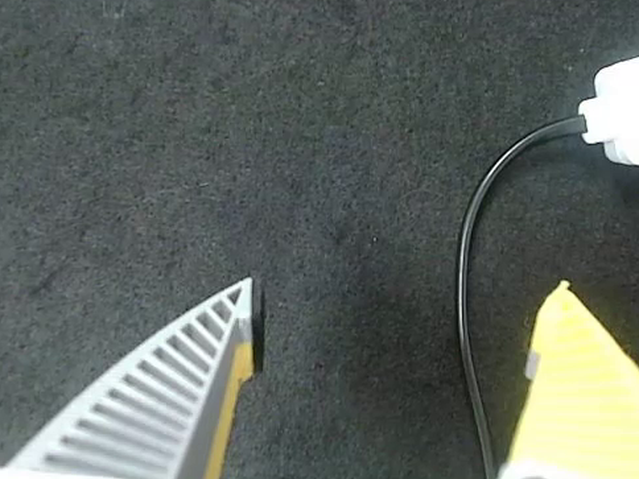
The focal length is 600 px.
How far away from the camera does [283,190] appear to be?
0.17 meters

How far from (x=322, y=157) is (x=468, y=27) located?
0.06 metres

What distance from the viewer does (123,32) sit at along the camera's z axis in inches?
6.67

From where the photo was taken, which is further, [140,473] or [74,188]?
[74,188]

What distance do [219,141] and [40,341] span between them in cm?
7.4

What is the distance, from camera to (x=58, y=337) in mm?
164

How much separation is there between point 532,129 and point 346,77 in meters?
0.06

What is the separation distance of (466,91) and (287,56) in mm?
52

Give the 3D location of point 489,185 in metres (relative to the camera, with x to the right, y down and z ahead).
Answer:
(0.047, -0.015, 0.171)

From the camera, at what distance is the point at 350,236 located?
0.552ft

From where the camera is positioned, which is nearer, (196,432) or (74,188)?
(196,432)

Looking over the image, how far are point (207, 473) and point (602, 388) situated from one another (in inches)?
2.44

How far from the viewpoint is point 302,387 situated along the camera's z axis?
165mm

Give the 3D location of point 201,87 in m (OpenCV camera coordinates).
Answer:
(-0.034, -0.044, 0.169)

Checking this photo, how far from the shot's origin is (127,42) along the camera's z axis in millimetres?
169

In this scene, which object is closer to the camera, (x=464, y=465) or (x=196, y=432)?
(x=196, y=432)

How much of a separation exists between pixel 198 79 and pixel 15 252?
7.1 centimetres

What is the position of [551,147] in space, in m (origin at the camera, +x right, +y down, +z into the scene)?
(0.065, -0.026, 0.172)

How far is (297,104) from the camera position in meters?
0.17

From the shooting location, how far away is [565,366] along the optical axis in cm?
10.1

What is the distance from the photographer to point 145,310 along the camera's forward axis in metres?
0.17
